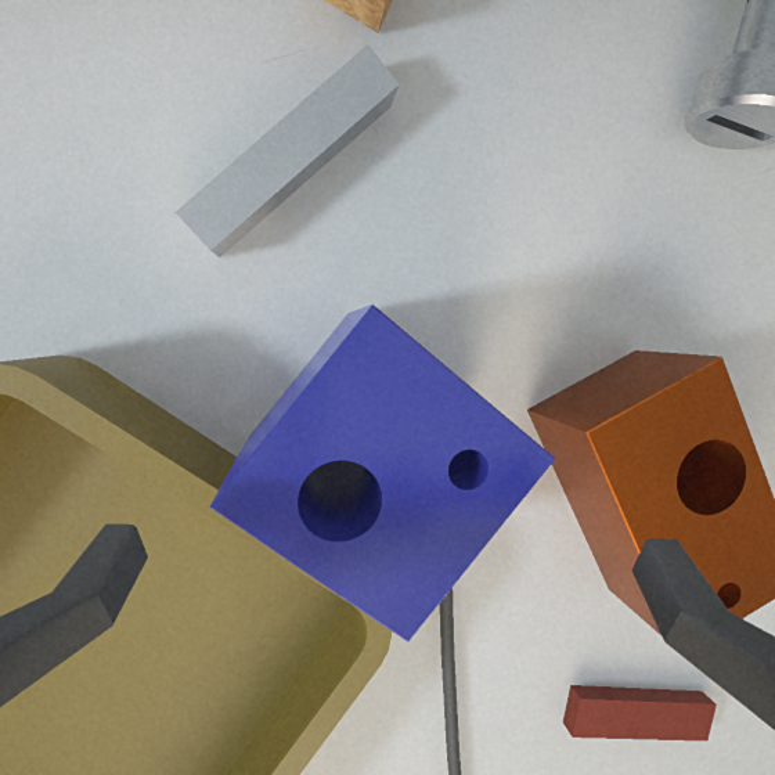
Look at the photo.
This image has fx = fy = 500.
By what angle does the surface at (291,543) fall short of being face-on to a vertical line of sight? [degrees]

0

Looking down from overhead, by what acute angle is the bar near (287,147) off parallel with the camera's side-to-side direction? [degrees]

41

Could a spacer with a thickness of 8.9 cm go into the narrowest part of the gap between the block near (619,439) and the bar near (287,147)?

Yes.

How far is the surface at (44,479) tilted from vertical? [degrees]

90

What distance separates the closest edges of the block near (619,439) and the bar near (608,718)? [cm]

4.7

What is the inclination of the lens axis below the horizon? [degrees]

79

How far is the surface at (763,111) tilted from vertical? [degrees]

1

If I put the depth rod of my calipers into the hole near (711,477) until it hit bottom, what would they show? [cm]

2.1

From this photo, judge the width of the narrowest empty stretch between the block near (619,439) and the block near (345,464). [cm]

2.6

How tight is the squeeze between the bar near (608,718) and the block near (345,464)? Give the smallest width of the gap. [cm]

12.2

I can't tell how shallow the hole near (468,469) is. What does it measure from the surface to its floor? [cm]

1.5

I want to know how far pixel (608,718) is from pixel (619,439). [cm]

14.4

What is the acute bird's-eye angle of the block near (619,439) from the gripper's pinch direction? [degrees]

62

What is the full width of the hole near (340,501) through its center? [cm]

2.1

